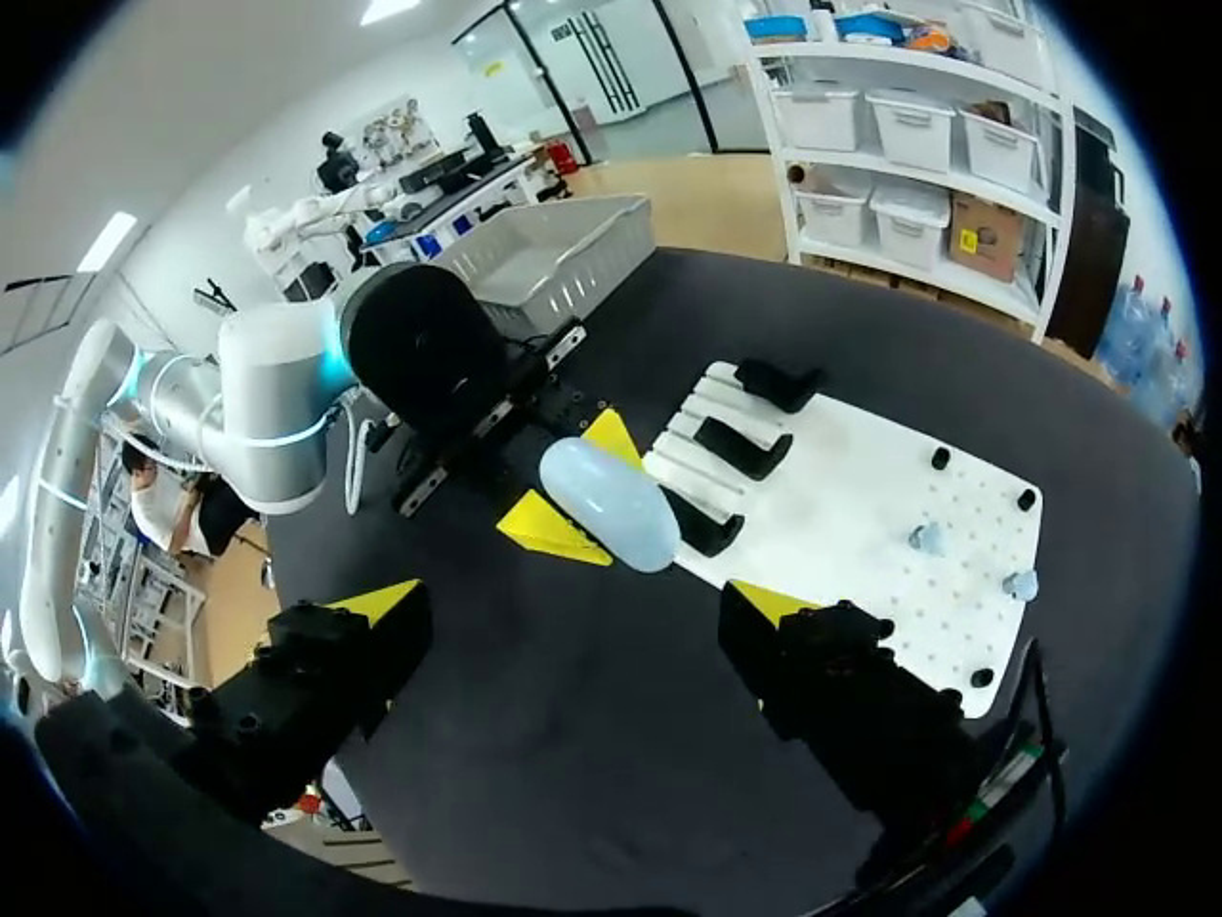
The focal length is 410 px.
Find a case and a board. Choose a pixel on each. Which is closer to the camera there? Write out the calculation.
Case: at (610, 499), depth: about 12.0 cm
Board: at (841, 518), depth: about 20.7 cm
Comparison: 12.0 < 20.7
Answer: case
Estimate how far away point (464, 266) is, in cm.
63.3
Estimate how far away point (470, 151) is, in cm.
311.6
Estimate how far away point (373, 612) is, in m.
0.079
